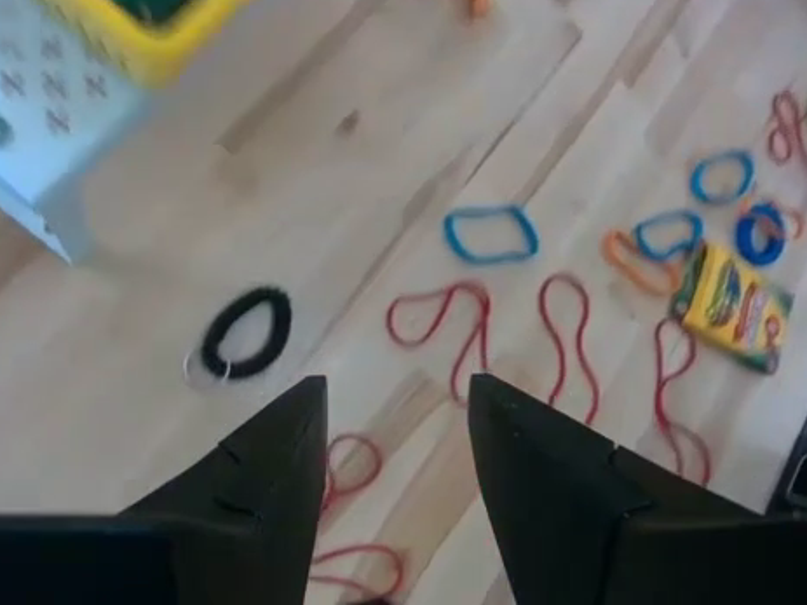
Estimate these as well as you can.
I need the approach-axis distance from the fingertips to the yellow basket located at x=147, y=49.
37 millimeters

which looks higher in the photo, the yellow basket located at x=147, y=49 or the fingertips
The yellow basket located at x=147, y=49

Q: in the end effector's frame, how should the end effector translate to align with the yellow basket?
Left: 55 millimeters, up: 64 millimeters

